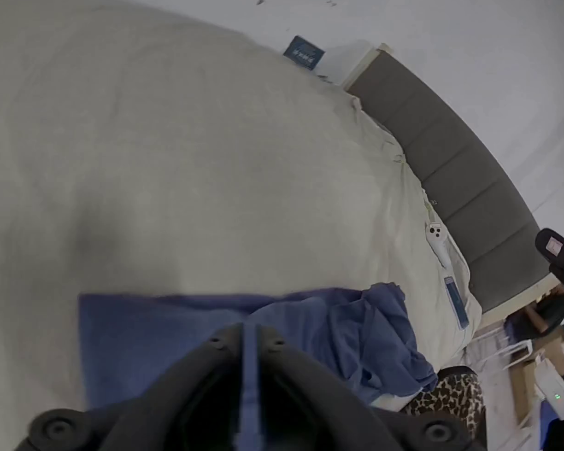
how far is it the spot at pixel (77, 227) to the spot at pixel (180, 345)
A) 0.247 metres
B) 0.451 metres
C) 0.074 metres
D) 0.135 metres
D) 0.135 metres
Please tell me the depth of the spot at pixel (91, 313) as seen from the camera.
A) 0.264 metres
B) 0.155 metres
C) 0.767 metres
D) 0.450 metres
B) 0.155 metres
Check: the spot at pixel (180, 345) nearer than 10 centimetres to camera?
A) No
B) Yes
A) No
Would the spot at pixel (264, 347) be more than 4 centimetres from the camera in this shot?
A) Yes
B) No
A) Yes
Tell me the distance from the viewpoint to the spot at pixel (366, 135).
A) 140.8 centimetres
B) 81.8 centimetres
B) 81.8 centimetres
